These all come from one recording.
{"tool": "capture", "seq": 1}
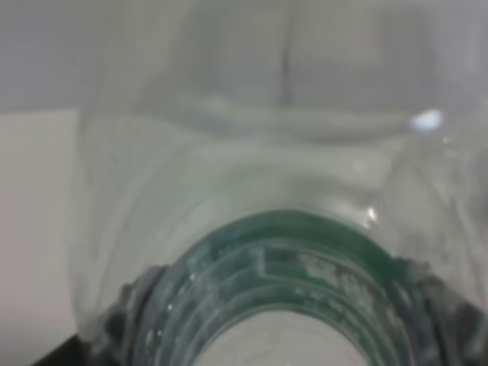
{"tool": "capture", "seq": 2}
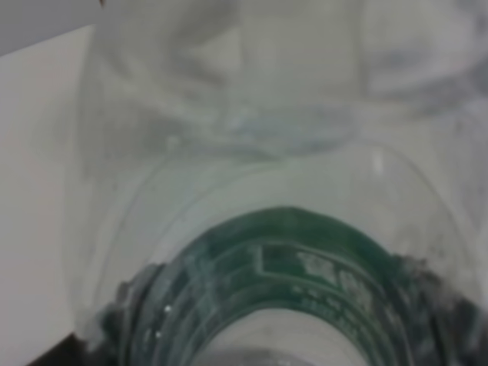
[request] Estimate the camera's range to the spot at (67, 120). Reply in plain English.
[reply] 24.7 cm or so.
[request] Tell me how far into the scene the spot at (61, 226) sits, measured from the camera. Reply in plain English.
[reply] The camera is 19.0 cm from the spot at (61, 226).
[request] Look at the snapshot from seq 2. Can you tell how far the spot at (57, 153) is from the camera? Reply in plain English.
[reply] Its depth is about 22.4 cm.
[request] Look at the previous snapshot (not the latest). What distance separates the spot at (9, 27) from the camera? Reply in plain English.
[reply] That's 31.3 cm.
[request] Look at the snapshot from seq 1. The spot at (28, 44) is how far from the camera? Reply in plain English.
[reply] 31.4 cm or so.
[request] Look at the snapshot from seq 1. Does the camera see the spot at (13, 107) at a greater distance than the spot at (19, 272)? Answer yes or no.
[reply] yes
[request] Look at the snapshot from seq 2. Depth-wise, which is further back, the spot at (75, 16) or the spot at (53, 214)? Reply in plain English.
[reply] The spot at (75, 16) sits farther back.
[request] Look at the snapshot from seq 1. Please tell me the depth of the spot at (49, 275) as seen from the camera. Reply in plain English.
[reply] Roughly 24.7 cm.
